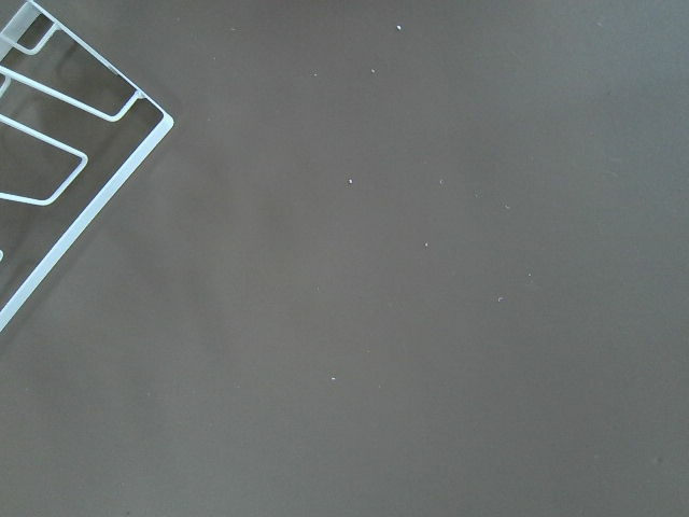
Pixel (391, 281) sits 33.6cm from the camera.
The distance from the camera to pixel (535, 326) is 33.1cm.
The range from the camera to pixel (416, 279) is 33.6cm.
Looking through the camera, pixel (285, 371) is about 33.6cm away.
